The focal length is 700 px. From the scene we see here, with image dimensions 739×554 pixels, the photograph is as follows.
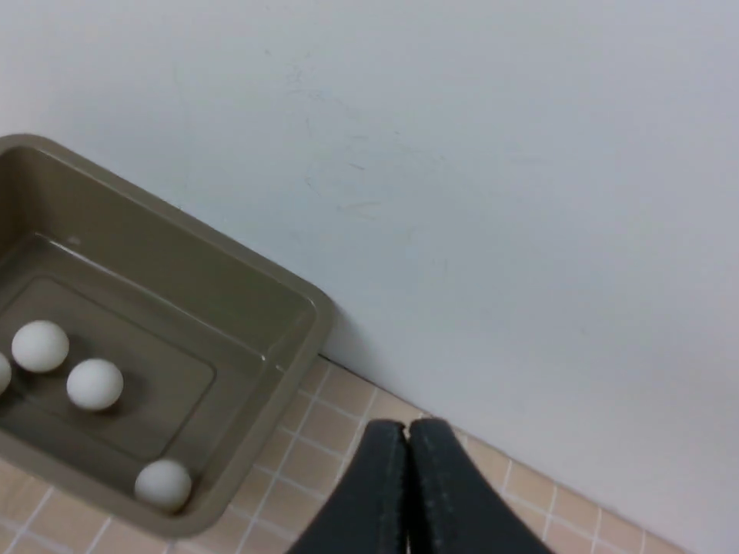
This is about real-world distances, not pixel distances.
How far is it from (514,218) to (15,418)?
1.314 ft

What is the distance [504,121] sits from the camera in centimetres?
39.4

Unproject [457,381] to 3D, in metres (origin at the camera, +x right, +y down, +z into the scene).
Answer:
(0.077, 0.091, 0.603)

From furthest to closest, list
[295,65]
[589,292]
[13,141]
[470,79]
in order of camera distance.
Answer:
[13,141], [589,292], [295,65], [470,79]

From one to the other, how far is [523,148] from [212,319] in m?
0.341

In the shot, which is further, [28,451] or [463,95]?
[28,451]

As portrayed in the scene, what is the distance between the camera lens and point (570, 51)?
348 millimetres

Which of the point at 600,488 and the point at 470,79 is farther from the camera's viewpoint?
the point at 600,488

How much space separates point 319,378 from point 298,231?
0.162 meters

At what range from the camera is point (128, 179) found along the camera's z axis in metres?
0.575

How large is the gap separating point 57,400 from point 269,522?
0.631 feet

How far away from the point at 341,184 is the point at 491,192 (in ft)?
0.352

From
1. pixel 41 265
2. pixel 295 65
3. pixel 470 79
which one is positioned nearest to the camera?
pixel 470 79

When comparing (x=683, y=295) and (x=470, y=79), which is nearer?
(x=470, y=79)

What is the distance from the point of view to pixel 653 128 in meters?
0.360

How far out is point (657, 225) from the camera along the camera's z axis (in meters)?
0.404

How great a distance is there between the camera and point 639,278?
0.441 m

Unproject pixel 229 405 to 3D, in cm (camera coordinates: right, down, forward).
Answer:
(-11.9, 11.0, 59.7)

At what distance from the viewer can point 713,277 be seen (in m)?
0.416

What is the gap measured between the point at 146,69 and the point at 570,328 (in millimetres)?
343

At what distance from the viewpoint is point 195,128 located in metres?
0.498

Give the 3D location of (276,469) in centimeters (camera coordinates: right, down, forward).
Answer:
(-7.7, 16.1, 58.0)

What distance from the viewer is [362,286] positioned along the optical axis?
0.558 meters
